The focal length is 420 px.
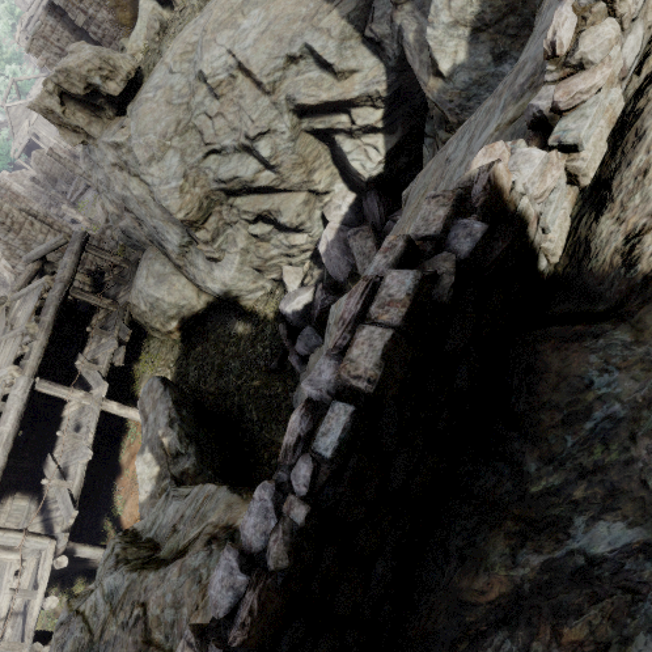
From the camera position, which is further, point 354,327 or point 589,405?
point 589,405

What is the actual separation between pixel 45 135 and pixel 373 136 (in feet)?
199

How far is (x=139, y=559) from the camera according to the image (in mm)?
3085

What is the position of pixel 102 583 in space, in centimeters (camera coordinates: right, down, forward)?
(-177, 203, 303)

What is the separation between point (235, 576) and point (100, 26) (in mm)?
30776

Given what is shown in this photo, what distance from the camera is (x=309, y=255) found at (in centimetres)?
1154

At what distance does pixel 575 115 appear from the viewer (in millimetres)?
2031

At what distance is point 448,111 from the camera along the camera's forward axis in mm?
6677

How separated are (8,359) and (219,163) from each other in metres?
9.45

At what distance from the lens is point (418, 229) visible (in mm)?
1765

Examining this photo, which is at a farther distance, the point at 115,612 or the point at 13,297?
the point at 13,297

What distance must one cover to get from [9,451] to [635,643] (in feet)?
47.2

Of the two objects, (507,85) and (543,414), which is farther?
(507,85)

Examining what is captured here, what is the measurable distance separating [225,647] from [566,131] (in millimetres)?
2413

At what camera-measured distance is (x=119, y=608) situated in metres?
2.70

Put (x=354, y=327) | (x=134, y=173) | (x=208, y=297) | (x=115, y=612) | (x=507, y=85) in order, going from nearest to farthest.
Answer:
(x=354, y=327), (x=115, y=612), (x=507, y=85), (x=134, y=173), (x=208, y=297)

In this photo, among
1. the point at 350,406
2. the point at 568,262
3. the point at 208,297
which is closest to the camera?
the point at 350,406

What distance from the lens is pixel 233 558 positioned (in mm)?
1251

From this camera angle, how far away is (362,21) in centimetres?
837

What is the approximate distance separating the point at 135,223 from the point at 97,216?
16.5 m

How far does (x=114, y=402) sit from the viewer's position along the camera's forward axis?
14.1 metres

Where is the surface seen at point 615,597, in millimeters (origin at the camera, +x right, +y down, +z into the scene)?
(944, 898, 1415)

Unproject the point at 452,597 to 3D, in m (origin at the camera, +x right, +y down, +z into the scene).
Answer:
(0.48, 1.07, 1.62)
